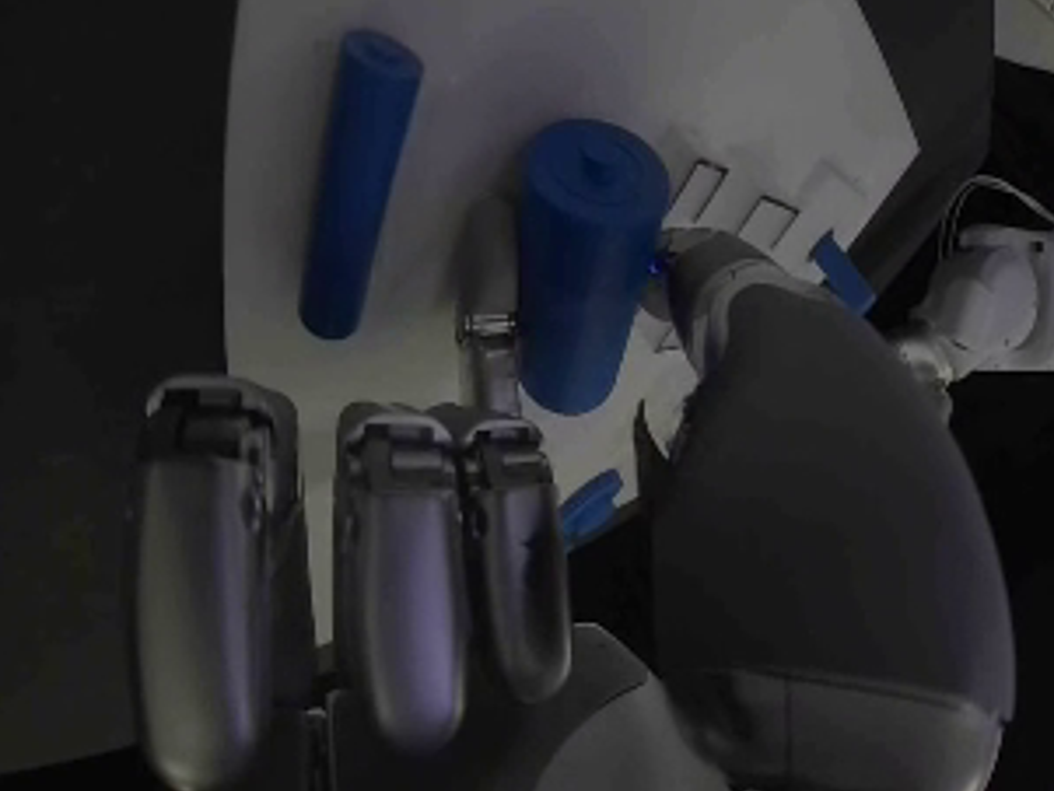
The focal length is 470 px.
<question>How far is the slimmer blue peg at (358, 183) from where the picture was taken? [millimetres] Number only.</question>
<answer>71</answer>
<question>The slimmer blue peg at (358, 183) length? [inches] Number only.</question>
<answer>1.9</answer>
